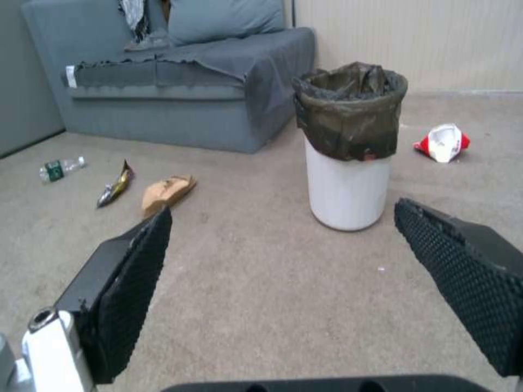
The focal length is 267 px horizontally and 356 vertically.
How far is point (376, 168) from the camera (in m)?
0.556
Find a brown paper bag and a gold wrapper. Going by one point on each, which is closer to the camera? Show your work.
Brown paper bag: at (166, 192), depth ≈ 81.4 cm
Gold wrapper: at (115, 186), depth ≈ 90.4 cm
Comparison: 81.4 < 90.4
Closer to the camera: brown paper bag
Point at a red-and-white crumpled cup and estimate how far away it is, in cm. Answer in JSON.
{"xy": [443, 142], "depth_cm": 83.3}
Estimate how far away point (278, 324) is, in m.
0.483
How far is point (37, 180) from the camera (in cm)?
111.5
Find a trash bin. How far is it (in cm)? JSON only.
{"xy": [348, 147], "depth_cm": 52.6}
